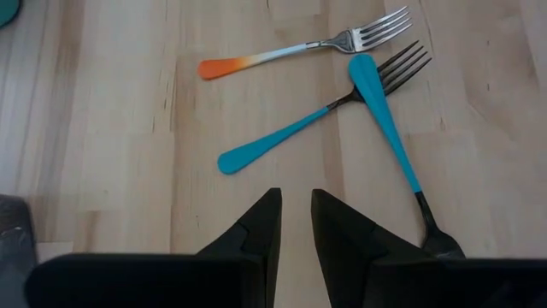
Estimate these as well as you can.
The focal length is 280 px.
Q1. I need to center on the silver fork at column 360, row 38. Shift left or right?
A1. right

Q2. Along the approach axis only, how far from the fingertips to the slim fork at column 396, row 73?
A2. ~12.3 cm

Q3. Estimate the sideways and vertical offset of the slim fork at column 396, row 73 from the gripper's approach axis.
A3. right by 8.2 cm, then up by 4.4 cm

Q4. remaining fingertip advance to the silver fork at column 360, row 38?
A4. ~14.5 cm

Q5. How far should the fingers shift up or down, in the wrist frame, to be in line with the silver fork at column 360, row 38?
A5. up by 6.9 cm

